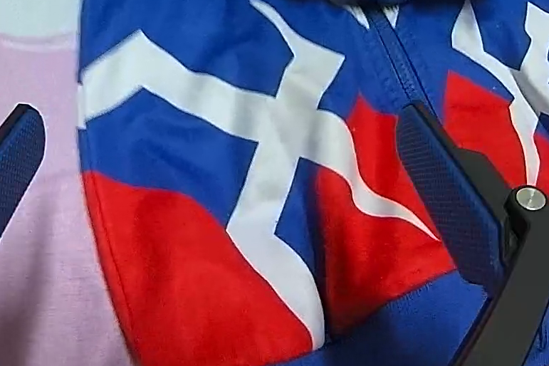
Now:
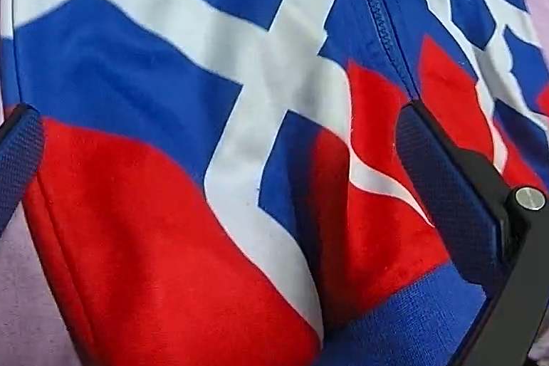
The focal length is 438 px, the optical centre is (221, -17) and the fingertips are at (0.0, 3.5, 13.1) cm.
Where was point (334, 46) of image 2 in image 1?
[334, 99]
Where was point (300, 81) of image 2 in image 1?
[305, 132]
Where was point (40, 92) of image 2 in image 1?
[104, 164]
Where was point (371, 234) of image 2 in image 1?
[370, 249]
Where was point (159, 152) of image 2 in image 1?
[190, 198]
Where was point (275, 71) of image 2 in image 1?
[285, 128]
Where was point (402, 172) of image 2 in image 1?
[409, 189]
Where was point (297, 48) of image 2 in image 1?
[300, 106]
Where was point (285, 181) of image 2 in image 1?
[302, 215]
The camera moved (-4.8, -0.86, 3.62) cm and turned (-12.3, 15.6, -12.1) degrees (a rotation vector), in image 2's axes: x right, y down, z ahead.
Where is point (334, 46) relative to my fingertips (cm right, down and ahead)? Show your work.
In image 1: (334, 99)
Lens distortion: small
Corrected for the turn = (334, 99) rotated by (12.3, -15.6, 12.1) degrees = (196, 8)
Parallax in x = 196 - 334 = -138 px
Pixels from centre = 196 - 221 = -25 px
Depth = (focal length × move right - pixels from centre × move ahead) / parallax = (438 × (-4.8) - (-25) × 3.62) / (-138) = (-2102.4 - (-90.5)) / (-138) = -2011.9 / (-138) = 14.6 cm
Right of the camera ≈ 3.9 cm
Down from the camera ≈ 2.2 cm
Offset = (right, down, depth) - fingertips = (3.9, 2.2, 14.6) - (0.0, 3.5, 13.1) = (3.9, -1.3, 1.5) cm
Between the fingers? no
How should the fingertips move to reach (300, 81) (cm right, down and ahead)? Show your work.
In image 1: (305, 132)
Lens distortion: small
Corrected for the turn = (305, 132) rotated by (12.3, -15.6, 12.1) degrees = (162, 33)
Parallax in x = 162 - 300 = -138 px
Pixels from centre = 162 - 221 = -59 px
Depth = (focal length × move right - pixels from centre × move ahead) / parallax = (438 × (-4.8) - (-59) × 3.62) / (-138) = (-2102.4 - (-213.58)) / (-138) = -1888.82 / (-138) = 13.7 cm
Right of the camera = (x - centre x) × depth / focal length = (300 - 221) × 13.7 / 438 = 2.5 cm
Down from the camera = (y - centre y) × depth / focal length = (81 - (-17)) × 13.7 / 438 = 3.1 cm
Offset = (right, down, depth) - fingertips = (2.5, 3.1, 13.7) - (0.0, 3.5, 13.1) = (2.5, -0.4, 0.6) cm
Between the fingers? maybe
